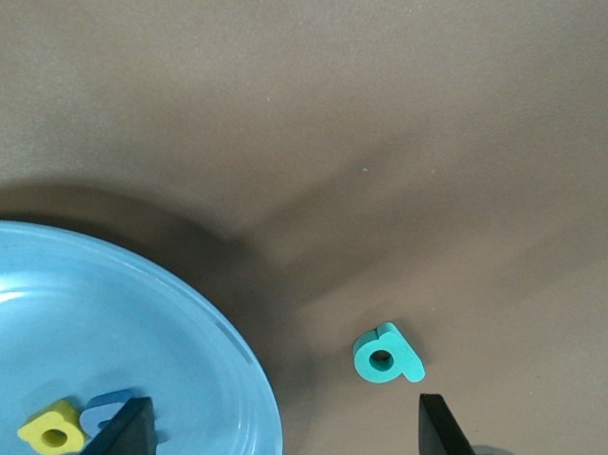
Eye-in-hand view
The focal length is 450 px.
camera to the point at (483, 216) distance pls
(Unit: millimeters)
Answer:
178 millimeters from the camera.
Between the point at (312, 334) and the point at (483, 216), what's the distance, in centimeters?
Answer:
Close to 8.8 centimeters.
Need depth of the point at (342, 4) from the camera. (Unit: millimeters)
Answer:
150 millimeters or so.
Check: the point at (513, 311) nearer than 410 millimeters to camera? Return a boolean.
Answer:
true
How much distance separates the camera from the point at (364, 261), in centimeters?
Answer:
Estimated at 18.4 centimeters.
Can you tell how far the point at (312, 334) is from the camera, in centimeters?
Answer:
Maybe 19.7 centimeters.
